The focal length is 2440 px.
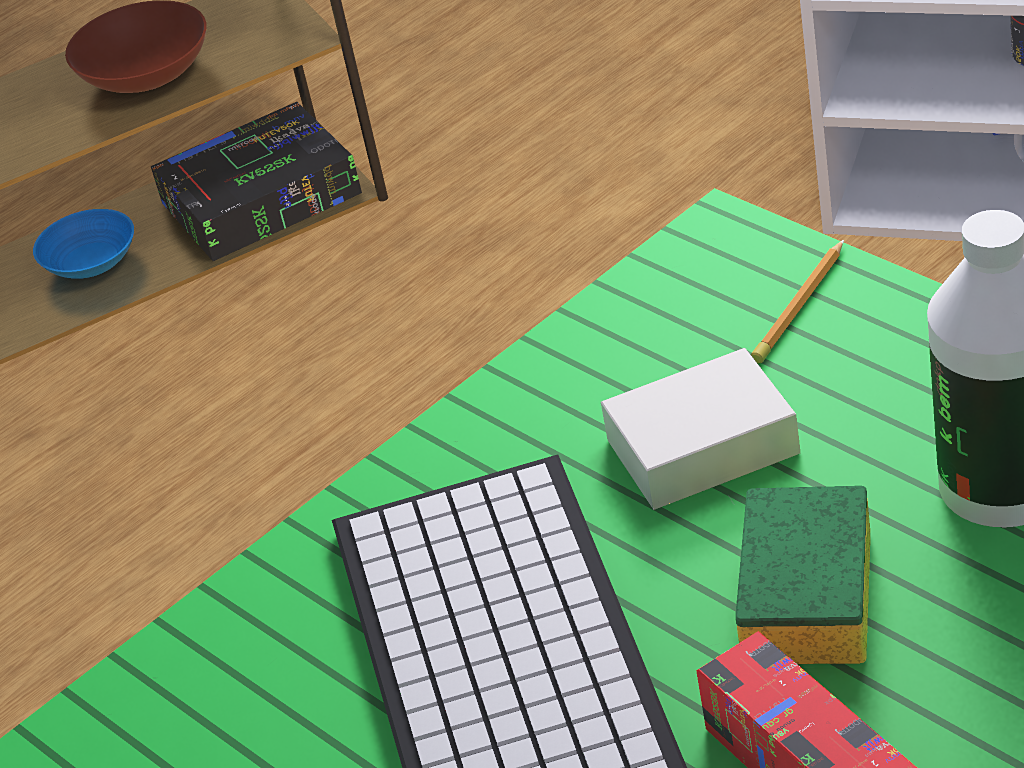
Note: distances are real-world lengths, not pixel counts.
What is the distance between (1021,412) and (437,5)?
2245 millimetres

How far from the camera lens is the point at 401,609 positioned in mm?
1265

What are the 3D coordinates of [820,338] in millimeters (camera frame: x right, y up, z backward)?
(178, 26, -1404)

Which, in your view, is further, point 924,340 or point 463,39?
point 463,39

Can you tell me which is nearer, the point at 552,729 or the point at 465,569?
the point at 552,729

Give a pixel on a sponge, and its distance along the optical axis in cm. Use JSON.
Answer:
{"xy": [806, 572], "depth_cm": 121.5}

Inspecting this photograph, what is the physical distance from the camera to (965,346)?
1.196m

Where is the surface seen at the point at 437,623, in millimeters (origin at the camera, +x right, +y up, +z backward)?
(-38, -123, -1253)

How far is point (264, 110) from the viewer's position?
3.230 metres

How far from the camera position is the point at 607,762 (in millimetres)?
1164

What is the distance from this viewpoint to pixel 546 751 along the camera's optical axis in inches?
46.26

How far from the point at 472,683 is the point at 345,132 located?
200.4 centimetres

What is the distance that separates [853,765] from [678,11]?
2.252 meters

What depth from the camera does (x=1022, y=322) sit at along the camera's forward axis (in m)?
1.188

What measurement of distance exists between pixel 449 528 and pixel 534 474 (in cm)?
5.8

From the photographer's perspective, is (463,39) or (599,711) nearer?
(599,711)

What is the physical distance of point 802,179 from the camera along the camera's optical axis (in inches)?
114.95

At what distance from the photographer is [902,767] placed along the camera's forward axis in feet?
3.603

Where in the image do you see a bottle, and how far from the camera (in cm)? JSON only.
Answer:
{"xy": [981, 373], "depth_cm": 120.0}
